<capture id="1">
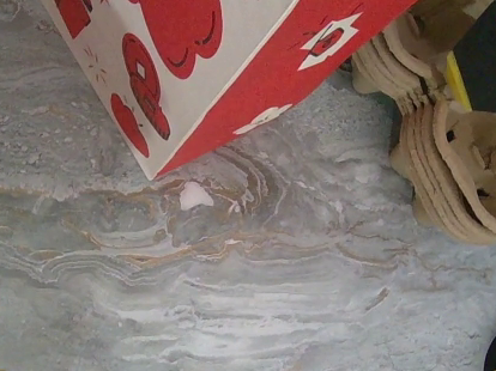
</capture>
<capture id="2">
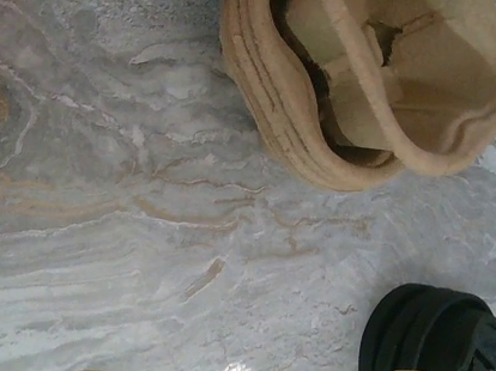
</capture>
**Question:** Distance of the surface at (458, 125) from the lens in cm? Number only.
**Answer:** 19.8

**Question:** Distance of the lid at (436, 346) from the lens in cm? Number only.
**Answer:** 23.6

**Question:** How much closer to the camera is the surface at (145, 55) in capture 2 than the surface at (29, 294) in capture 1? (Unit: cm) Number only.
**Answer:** 3.6

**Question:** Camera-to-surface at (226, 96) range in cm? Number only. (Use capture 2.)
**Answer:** 23.4

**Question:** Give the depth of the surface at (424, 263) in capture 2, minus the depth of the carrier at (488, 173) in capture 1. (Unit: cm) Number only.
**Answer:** -5.1

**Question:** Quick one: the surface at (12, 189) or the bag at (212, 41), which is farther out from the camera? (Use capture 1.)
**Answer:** surface at (12, 189)

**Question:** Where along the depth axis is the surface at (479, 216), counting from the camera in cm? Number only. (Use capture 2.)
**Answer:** 33.2

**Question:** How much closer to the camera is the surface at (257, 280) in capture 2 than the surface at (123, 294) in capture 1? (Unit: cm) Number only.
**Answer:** 3.6

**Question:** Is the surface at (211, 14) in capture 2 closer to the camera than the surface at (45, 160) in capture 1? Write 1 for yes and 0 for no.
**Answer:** 1

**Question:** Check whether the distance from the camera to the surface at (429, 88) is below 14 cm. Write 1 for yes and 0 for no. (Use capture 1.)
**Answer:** 0

